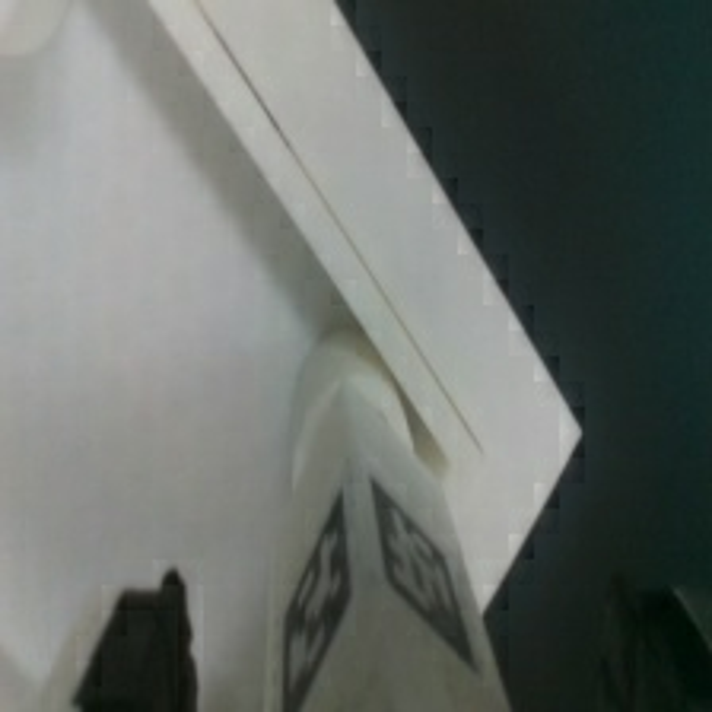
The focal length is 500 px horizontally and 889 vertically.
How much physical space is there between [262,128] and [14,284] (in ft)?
0.263

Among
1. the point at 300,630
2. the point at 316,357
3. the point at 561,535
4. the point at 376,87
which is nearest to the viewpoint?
the point at 300,630

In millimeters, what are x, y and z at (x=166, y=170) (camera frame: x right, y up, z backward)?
(-54, 28, -139)

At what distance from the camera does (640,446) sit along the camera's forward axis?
0.175 metres

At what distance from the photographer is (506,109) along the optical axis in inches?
5.89

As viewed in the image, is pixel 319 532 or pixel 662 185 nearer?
pixel 319 532

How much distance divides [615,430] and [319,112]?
12.1 centimetres

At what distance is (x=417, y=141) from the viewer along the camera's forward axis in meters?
0.148

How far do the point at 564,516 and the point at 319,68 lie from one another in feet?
0.404

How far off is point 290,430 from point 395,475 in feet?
0.200

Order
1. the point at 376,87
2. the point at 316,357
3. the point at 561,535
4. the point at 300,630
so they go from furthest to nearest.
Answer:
the point at 561,535
the point at 316,357
the point at 376,87
the point at 300,630

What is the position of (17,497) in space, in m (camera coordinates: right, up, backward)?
(-0.103, -0.025, -0.150)

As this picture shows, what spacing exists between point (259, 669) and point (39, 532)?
0.234ft

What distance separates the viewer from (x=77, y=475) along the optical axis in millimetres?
151

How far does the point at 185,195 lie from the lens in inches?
5.55

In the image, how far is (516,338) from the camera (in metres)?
0.132

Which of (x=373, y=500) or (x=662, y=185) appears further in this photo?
(x=662, y=185)

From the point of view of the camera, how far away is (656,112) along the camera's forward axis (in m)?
0.155

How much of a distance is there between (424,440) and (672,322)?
0.094 metres

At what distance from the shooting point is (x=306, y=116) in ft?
0.380

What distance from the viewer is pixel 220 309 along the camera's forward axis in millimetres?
147

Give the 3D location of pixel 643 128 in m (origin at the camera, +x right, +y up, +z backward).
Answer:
(0.087, 0.039, -0.156)
